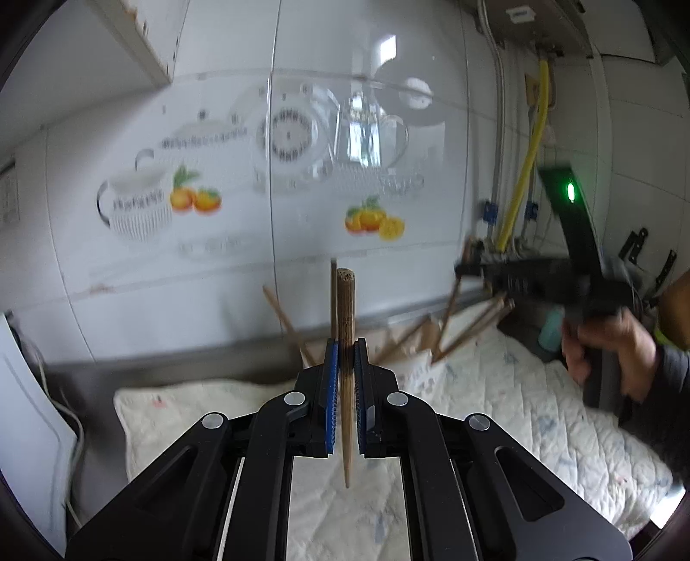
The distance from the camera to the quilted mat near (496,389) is 15.8 inches.
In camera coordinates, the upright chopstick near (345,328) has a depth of 4.7 inches.
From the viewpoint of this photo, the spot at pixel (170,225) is 10.3 inches away.
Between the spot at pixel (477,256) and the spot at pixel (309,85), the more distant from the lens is the spot at pixel (477,256).
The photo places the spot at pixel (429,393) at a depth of 14.1 inches.
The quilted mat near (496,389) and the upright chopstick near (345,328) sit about 16.9 inches from each other.
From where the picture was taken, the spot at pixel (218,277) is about 12.3 inches away.
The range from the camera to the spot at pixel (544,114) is 12.5 inches.
